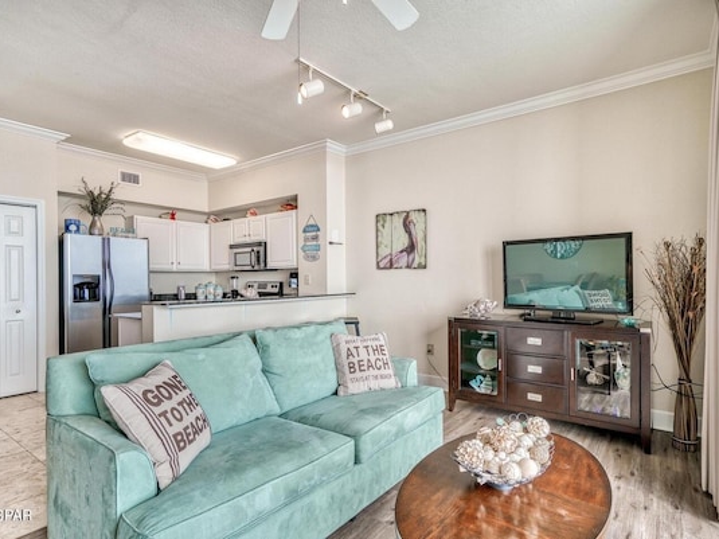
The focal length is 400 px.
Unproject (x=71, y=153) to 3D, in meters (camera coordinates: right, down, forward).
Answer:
(-3.37, -1.36, 4.88)

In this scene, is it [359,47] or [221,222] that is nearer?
[359,47]

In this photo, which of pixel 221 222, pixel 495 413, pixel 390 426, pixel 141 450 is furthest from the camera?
pixel 221 222

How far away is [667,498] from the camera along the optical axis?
214 cm

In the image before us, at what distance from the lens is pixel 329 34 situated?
260 centimetres

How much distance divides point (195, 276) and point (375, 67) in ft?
14.8

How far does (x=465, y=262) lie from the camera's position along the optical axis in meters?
4.00

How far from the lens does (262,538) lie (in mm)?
1565

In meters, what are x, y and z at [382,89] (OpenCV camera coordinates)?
(0.20, -1.50, 3.36)

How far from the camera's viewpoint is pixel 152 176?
18.3 ft

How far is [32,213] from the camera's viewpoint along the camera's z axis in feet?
14.5

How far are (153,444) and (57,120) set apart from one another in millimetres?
3933

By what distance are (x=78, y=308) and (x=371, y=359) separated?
3625 mm

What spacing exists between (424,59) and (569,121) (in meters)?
1.46

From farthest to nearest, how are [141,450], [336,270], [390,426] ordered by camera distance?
[336,270] > [390,426] > [141,450]

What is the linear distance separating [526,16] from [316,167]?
2.89 meters

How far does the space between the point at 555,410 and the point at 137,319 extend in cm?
328

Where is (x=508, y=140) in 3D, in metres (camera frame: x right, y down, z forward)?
(1.40, -1.21, 3.74)

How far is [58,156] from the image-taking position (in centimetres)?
479

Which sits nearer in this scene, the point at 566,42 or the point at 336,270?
the point at 566,42

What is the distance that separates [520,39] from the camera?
264 cm

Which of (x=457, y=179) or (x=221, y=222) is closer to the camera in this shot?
(x=457, y=179)

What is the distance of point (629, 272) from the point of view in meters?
2.93
